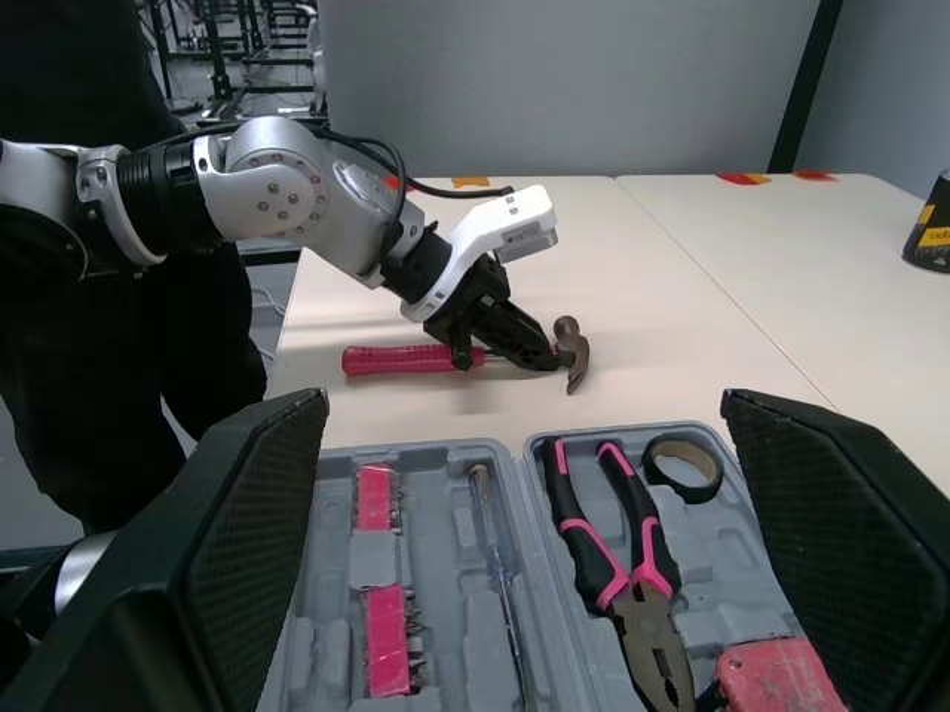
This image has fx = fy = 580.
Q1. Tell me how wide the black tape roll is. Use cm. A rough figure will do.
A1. 4

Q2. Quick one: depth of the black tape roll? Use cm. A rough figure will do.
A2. 34

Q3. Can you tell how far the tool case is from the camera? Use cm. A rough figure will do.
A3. 26

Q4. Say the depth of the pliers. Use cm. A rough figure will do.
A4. 25

